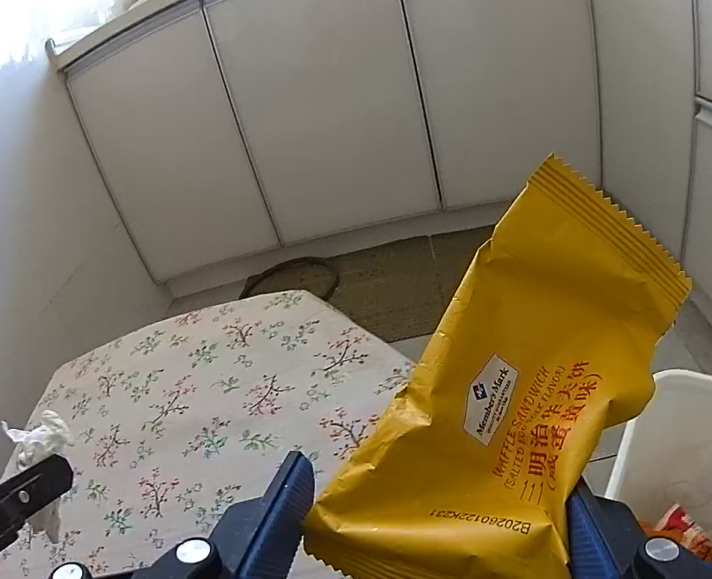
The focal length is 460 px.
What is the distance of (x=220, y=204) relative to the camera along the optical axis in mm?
1089

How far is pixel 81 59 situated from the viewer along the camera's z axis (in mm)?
866

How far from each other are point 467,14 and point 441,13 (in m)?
0.052

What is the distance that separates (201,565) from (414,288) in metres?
0.937

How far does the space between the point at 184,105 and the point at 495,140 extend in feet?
2.324

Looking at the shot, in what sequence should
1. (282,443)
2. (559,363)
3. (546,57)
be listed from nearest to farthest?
(559,363) → (282,443) → (546,57)

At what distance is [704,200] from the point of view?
1.844 feet

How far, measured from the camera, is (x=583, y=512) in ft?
0.250

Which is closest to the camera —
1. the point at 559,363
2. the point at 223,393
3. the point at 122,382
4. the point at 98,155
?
the point at 559,363

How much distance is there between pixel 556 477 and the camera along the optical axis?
0.286 ft

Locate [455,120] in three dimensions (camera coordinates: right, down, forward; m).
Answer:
(0.205, -0.376, 0.951)

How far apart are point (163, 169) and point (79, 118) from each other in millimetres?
285

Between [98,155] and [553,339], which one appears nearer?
[553,339]

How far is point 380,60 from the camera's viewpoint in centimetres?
88.6

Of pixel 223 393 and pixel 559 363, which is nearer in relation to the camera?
pixel 559 363

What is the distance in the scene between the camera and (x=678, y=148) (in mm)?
605

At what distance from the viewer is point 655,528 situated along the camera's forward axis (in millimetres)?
352

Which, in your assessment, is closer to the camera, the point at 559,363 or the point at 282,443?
the point at 559,363

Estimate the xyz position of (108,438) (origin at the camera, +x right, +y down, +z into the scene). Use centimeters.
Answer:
(-29.0, 15.7, 45.4)

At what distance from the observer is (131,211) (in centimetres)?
109.7

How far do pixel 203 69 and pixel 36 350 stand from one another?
66.9 cm

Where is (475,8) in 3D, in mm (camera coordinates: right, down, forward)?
(218, -591, 805)

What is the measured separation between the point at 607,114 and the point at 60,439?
1.080 meters
